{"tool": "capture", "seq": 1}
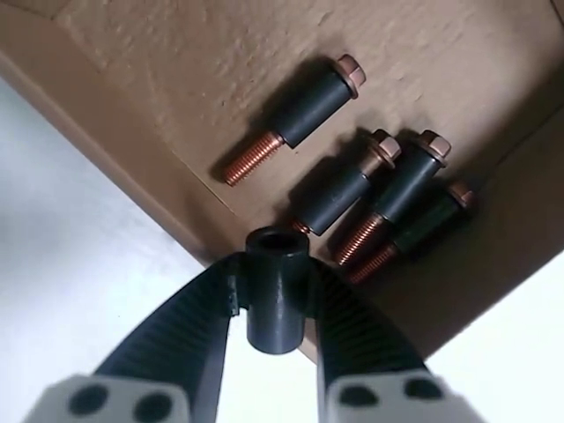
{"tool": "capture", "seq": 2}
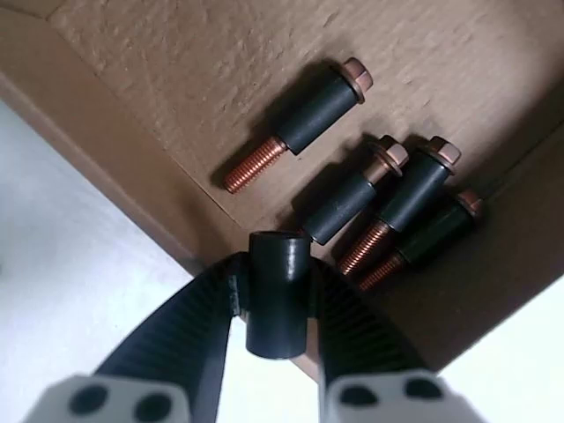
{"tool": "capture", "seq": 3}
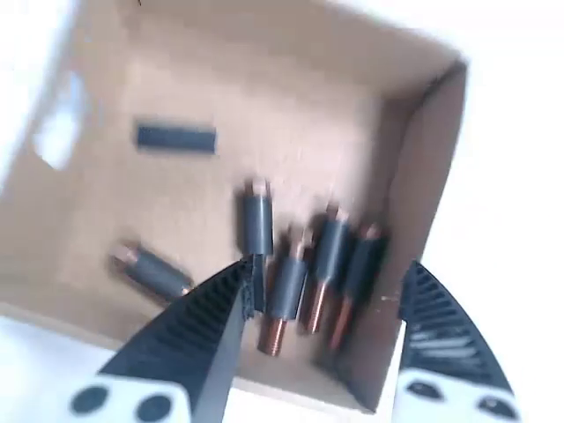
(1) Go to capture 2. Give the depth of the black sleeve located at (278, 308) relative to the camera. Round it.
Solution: 13 centimetres
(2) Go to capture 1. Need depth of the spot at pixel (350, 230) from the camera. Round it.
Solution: 19 centimetres
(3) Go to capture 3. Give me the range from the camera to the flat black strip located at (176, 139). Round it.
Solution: 24 centimetres
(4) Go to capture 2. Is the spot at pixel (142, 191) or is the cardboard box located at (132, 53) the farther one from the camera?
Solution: The cardboard box located at (132, 53)
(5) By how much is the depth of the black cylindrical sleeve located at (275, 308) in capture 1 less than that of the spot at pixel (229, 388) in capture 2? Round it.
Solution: 8 centimetres
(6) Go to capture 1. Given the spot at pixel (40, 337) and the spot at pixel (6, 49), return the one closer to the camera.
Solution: The spot at pixel (6, 49)
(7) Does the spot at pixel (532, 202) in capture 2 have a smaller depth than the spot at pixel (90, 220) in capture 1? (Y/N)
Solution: Y
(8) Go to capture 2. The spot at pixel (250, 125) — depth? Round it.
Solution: 16 centimetres
